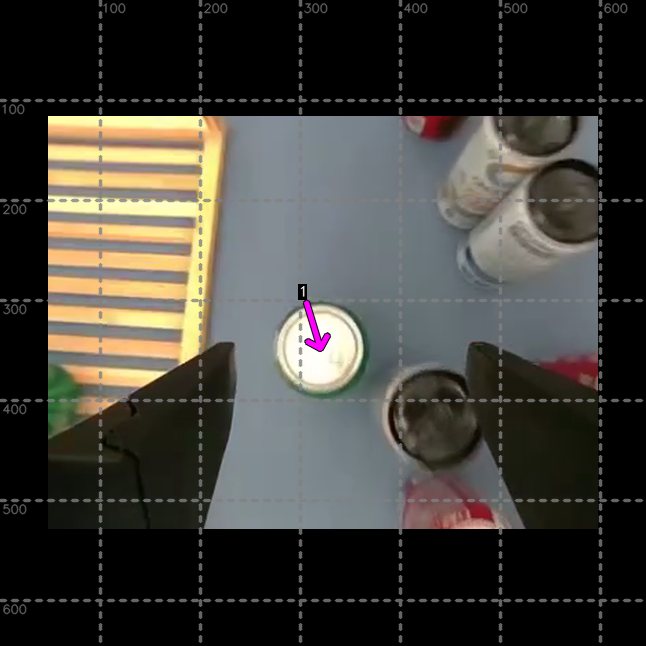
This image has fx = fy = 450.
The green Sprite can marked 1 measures 0.06 metres across.
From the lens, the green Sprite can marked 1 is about 0.29 metres away.
